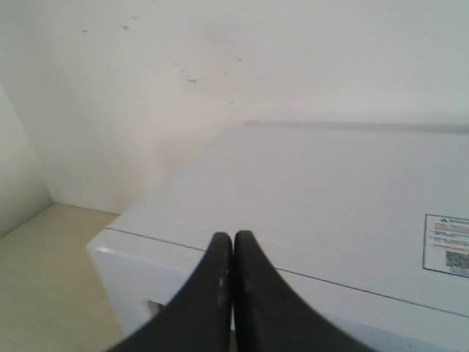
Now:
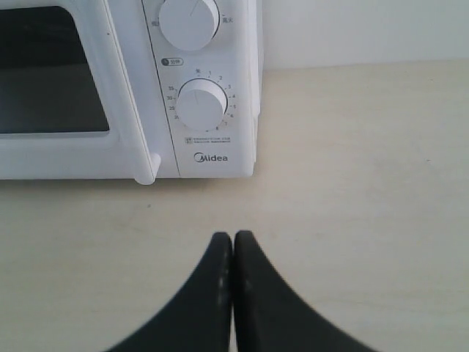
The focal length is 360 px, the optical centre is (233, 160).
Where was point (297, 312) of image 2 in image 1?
on the gripper
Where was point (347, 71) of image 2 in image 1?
out of view
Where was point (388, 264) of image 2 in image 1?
out of view
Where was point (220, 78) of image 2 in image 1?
out of view
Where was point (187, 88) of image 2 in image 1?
out of view
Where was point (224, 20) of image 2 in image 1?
out of view
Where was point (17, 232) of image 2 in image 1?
out of view
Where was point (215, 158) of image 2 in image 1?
out of view
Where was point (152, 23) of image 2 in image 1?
out of view
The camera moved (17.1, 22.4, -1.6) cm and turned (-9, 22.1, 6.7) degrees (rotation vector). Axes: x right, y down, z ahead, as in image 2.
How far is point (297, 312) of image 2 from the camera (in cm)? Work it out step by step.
In image 1: it moves with the camera, so can't triangulate
Estimated depth ≈ 7.2 cm
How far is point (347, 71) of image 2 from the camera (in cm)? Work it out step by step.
In image 1: out of view, so can't triangulate
Estimated depth ≈ 64.8 cm
